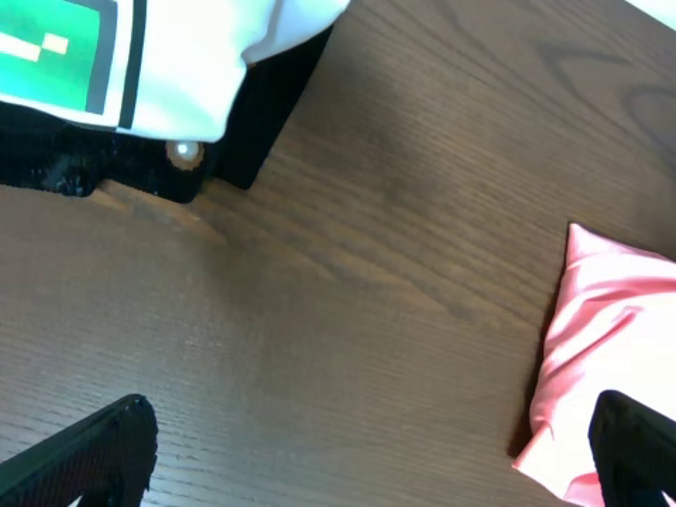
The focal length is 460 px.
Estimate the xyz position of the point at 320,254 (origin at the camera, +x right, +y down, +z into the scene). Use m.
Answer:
(-0.011, 0.001, 0.310)

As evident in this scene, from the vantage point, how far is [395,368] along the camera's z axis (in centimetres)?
31.2

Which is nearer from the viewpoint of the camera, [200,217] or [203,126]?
[203,126]

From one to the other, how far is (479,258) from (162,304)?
0.223 meters

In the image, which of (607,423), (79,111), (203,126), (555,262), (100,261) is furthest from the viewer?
(555,262)

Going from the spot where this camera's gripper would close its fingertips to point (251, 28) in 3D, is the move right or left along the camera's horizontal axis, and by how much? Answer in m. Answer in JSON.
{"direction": "left", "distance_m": 0.047}

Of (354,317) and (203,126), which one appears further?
(354,317)

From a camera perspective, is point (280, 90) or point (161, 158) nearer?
point (161, 158)

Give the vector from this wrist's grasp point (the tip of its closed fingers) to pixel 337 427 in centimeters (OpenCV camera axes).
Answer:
(-0.5, 7.9, 20.2)

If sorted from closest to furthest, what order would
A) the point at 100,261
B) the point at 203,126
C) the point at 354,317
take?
the point at 203,126
the point at 100,261
the point at 354,317

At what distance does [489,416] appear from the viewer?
32.6cm

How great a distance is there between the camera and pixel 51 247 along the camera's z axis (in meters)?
0.268

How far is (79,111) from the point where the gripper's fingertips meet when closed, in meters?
0.190

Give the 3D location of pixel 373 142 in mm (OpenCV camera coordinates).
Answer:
(27, -80, 333)

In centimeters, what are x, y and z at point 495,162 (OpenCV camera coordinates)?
(12.6, -7.3, 35.9)

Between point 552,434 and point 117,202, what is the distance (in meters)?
0.333

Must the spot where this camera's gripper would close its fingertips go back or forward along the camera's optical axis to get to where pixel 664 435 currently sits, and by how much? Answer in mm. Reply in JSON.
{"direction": "back", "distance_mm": 25}

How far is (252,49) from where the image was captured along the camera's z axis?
0.780ft

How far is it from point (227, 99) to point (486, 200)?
21.2cm

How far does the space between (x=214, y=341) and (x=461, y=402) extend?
176mm

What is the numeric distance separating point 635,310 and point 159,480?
36.9cm

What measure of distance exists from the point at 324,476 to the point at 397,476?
0.050 m

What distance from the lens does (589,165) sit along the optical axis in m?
0.386

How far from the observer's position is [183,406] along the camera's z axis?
27.5cm

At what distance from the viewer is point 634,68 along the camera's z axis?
419 millimetres

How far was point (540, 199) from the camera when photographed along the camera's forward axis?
366mm

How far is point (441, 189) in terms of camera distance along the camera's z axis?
34.2 cm
